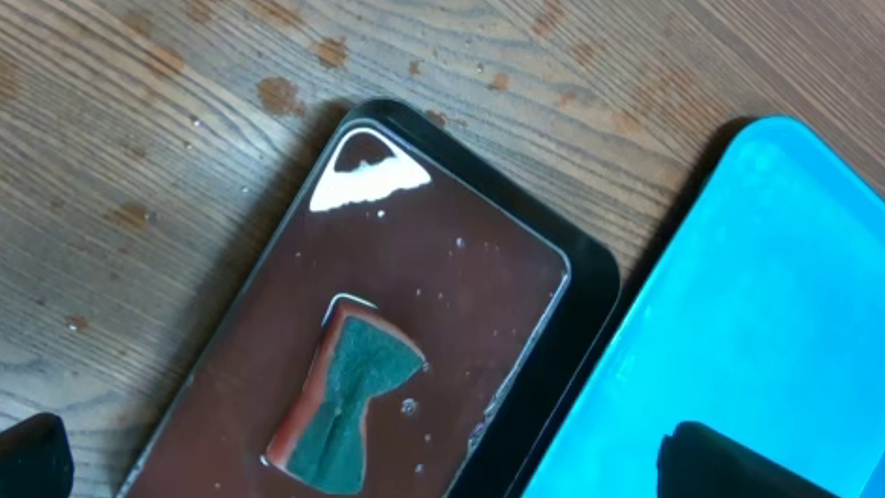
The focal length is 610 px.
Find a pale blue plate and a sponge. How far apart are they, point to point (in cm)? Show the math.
Pale blue plate: pixel (788, 342), depth: about 43.4 cm
Sponge: pixel (367, 356), depth: about 32.5 cm
Gap across the image: about 30.2 cm
Depth gap = 43.4 - 32.5 = 10.9 cm
Total distance = sqrt(gap across the image^2 + depth gap^2) = sqrt(30.2^2 + 10.9^2) = 32.1 cm
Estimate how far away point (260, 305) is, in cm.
32.1
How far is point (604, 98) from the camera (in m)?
0.37
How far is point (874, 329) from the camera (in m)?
0.46
